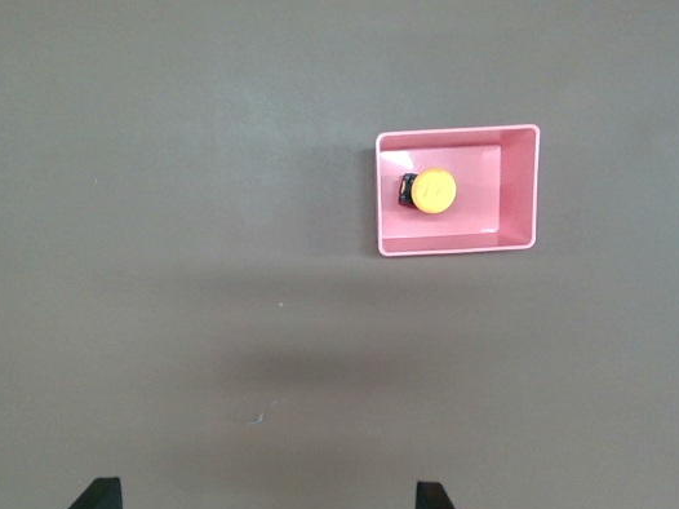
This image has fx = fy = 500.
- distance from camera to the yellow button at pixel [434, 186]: 43.2 centimeters
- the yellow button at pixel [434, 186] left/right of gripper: Right
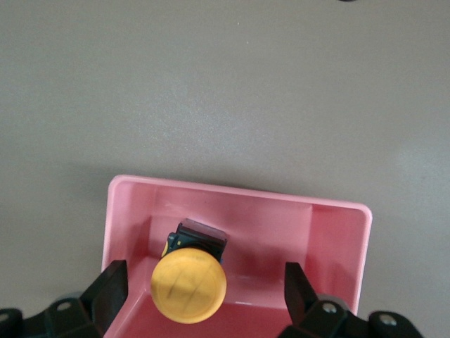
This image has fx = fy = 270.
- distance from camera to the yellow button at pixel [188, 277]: 13.3 centimeters
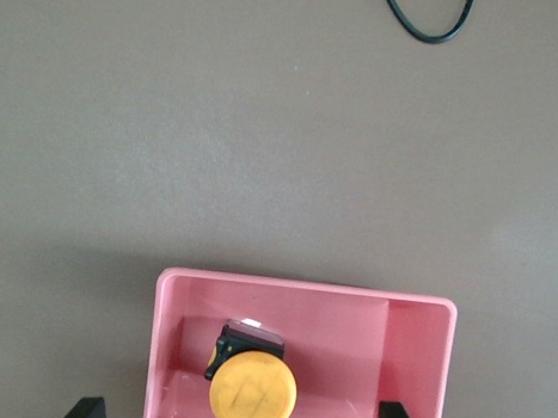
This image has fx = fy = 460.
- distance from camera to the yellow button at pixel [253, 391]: 20.3 centimeters
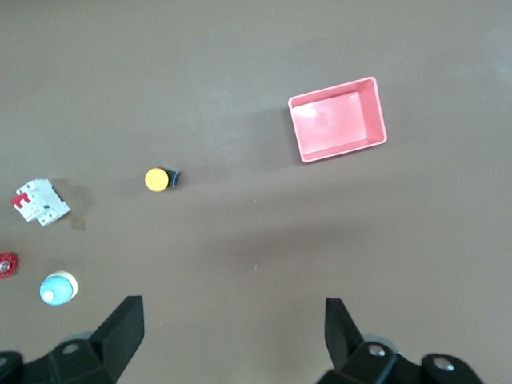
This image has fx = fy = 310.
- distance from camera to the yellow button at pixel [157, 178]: 49.1 centimeters
